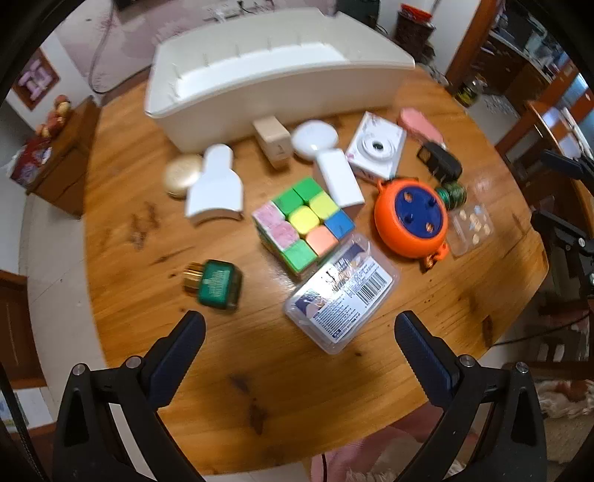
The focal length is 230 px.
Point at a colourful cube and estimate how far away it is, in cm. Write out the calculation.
Location: (303, 226)
Edges: (296, 210), (311, 230)
Span in pixels = √((311 - 296)² + (230 - 210)²) = 25 px
Actual span ≈ 1.7 cm
Distance from the camera = focal length · actual span / span in pixels = 230 · 1.7 / 25 = 15.6 cm
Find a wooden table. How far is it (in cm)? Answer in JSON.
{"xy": [260, 371], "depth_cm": 17.7}
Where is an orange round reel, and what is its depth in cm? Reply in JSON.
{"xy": [410, 217], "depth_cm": 17.5}
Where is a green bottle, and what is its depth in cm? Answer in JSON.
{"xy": [214, 284], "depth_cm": 15.9}
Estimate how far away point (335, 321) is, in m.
0.16
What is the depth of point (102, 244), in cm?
20.3
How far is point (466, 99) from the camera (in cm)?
108.6
